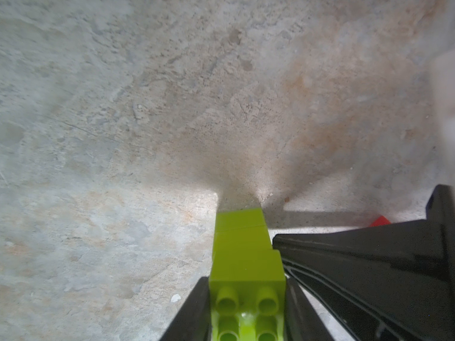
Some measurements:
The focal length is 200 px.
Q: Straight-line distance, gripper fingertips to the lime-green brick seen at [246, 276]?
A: It's 0.015 m.
